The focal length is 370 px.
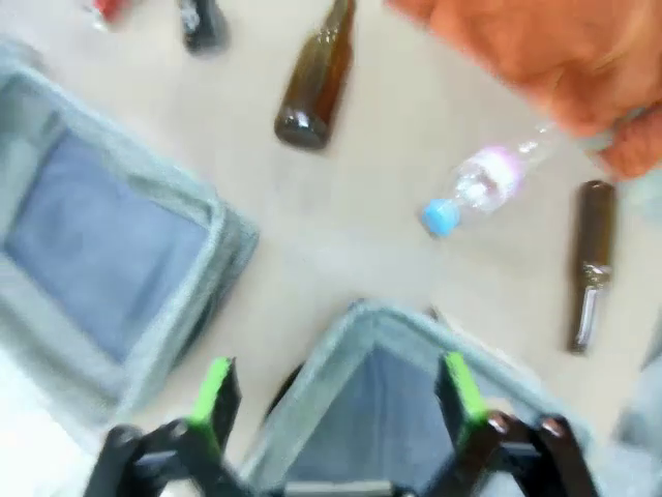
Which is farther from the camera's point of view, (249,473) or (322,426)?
(322,426)

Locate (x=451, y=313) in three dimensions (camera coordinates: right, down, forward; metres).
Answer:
(0.118, 0.057, 0.348)

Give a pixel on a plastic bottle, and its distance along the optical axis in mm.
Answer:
[481,184], 362 mm

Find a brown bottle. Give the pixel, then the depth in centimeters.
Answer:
[316,78], 31.5 centimeters

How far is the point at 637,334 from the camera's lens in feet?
1.179

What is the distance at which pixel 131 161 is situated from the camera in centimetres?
24.7

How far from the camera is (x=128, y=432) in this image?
0.304 feet

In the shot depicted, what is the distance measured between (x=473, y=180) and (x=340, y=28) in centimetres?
21.2

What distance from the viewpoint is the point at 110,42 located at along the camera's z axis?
35.7cm

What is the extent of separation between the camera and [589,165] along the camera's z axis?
1.260 feet

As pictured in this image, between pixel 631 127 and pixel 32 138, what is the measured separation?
76.2 cm

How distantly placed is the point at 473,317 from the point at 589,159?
26.7 centimetres

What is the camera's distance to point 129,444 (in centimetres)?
8.6

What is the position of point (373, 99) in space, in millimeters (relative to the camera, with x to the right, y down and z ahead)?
(45, -165, 369)

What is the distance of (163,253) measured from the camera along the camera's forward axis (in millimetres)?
330

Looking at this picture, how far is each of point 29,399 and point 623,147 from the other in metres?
0.878

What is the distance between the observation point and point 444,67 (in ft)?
1.255

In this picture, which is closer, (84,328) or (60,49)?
(84,328)
